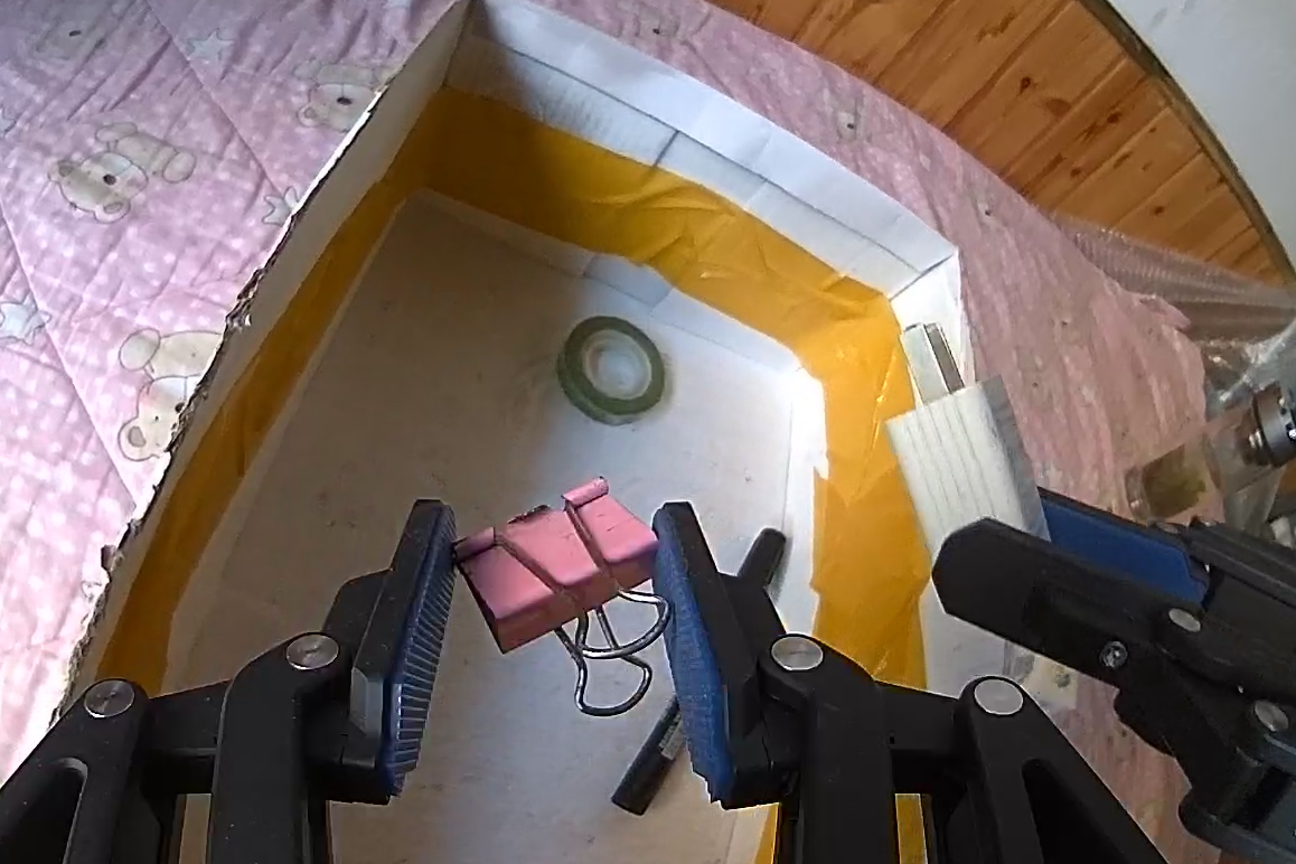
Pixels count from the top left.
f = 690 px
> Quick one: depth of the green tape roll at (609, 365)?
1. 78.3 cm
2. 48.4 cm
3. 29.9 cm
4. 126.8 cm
3
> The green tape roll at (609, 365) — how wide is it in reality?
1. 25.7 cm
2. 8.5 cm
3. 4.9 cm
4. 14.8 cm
3
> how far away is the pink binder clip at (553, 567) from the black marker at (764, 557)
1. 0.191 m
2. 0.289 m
1
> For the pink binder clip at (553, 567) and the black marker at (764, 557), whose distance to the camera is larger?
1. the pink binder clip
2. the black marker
2
